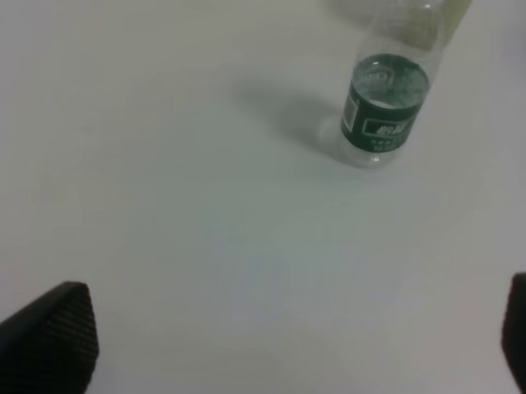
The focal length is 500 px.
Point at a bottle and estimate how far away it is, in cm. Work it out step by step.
Pixel: (400, 51)
Endpoints: (355, 68), (427, 92)
Apparent size = √((427 − 355)² + (92 − 68)²) = 76 px
True size ≈ 5.1 cm
Distance = focal length × true size / apparent size = 500 × 5.1 / 76 = 33.6 cm
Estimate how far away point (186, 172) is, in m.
0.387
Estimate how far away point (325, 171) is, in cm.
39.8
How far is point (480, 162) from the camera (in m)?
0.414
